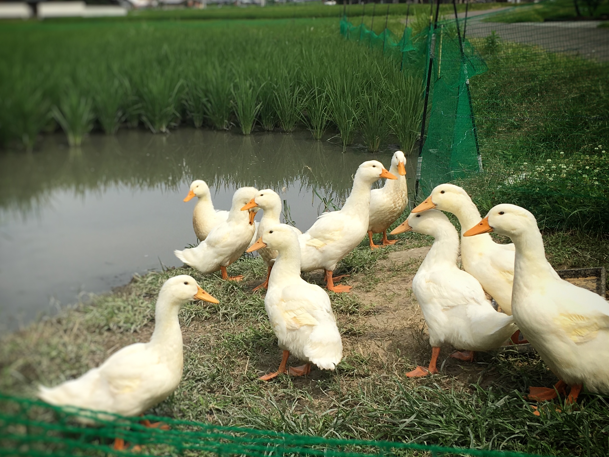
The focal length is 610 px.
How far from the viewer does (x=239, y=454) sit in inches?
122

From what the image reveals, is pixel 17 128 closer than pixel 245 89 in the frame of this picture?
Yes

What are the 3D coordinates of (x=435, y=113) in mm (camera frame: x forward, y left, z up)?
(6342, -1328, 1170)

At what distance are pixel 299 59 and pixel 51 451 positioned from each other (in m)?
3.30

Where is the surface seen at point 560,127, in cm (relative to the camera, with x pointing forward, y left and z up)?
(528, -212, 85)

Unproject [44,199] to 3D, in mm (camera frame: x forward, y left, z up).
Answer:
(2111, 935, 105)

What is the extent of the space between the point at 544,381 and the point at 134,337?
2725 mm

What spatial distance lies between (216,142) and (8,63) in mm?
1326

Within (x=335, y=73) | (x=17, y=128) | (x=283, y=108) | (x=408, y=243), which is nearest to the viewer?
(x=17, y=128)

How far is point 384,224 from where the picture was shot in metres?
6.03

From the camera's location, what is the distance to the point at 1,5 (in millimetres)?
1971

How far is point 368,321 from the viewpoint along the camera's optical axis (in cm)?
470

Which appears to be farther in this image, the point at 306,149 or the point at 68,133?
the point at 306,149

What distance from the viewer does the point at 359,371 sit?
4074 millimetres

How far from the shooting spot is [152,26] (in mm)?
2646

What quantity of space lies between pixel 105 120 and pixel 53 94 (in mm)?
271

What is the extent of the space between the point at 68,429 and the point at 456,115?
5.11 m

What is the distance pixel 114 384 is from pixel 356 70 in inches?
151

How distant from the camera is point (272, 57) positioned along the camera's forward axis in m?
4.05

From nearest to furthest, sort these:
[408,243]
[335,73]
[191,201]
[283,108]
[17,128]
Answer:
[17,128], [191,201], [283,108], [335,73], [408,243]

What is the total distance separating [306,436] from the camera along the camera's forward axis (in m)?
3.24

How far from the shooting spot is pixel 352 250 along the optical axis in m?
5.65
